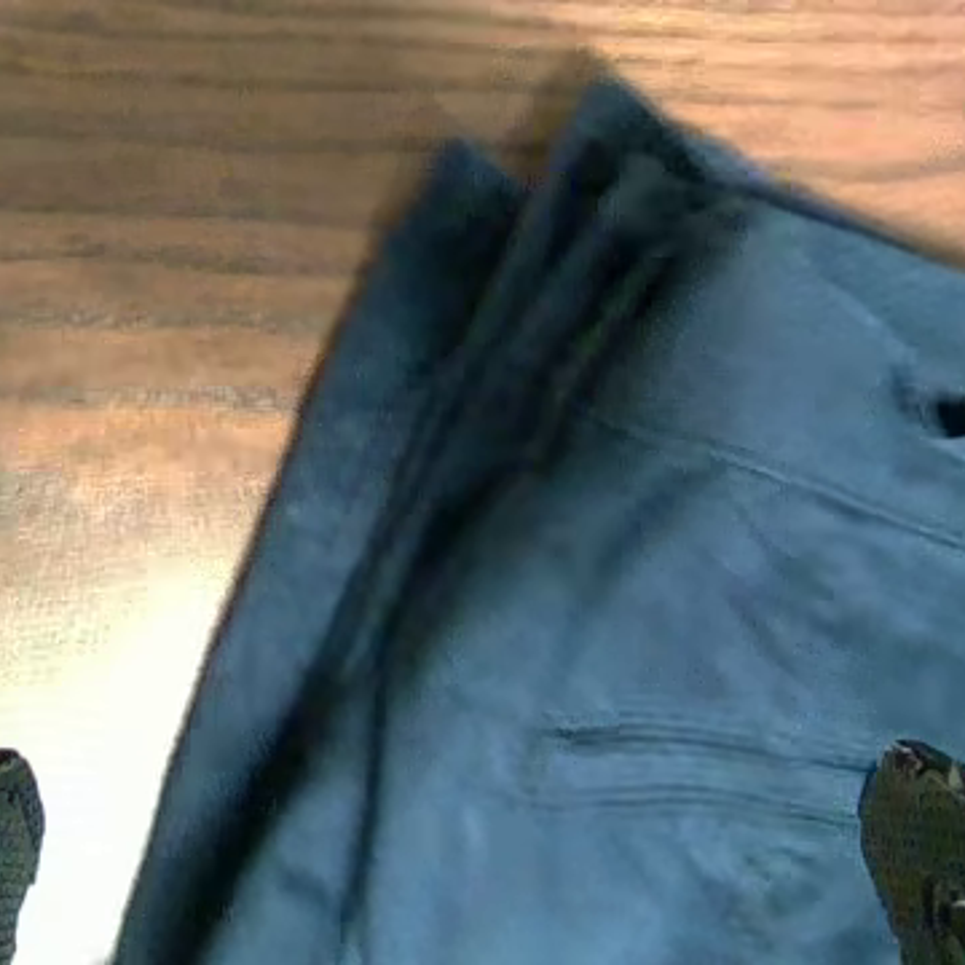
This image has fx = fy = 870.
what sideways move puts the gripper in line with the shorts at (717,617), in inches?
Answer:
right 2.5 in
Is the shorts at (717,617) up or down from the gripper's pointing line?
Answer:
down
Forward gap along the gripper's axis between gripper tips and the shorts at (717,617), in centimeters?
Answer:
around 10.1 cm
